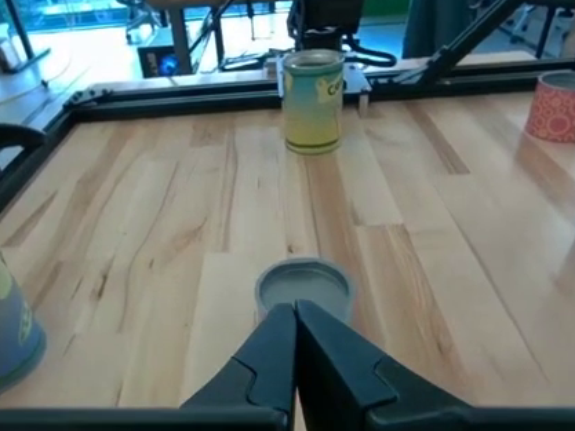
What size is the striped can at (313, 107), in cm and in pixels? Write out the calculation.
Real size: about 11.4 cm
Edge pixels: (313, 50), (313, 153)
Size in pixels = 153 - 50 = 103 px
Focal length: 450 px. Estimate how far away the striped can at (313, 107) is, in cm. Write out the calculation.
Depth = focal length * real size / size in pixels = 450 * 11.4 / 103 = 49.8 cm
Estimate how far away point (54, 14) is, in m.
4.041
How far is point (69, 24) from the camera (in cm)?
410.4
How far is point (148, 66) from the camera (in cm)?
243.2
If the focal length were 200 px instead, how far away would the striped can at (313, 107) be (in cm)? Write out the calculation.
Depth = focal length * real size / size in pixels = 200 * 11.4 / 103 = 22.1 cm
